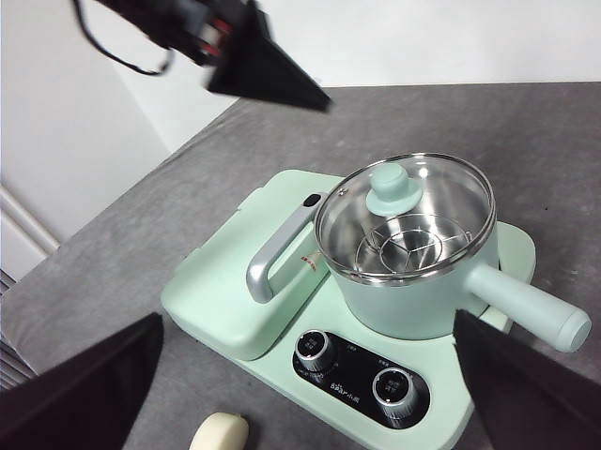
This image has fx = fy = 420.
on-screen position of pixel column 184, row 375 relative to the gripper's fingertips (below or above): below
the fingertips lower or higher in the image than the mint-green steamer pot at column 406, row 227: lower
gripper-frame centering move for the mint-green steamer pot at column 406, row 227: 92 mm to the right; 75 mm down
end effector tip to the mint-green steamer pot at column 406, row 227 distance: 290 mm
